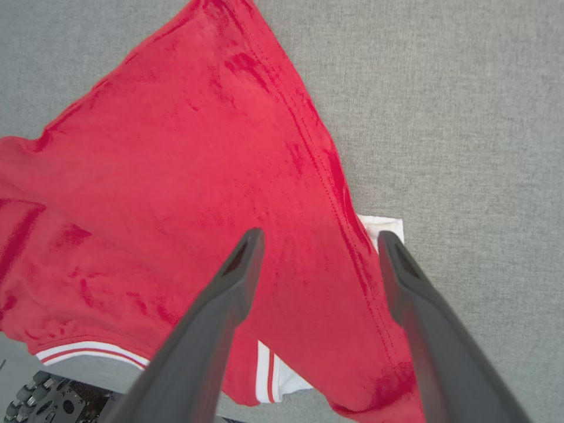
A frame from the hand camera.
Operator: The folded red cloth near 168,193 — depth (m)? Answer in a sentence.
Robot: Along the camera's viewing axis, the folded red cloth near 168,193 is 0.197 m out.
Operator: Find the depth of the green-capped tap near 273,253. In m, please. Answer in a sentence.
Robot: There isn't a green-capped tap in this view.
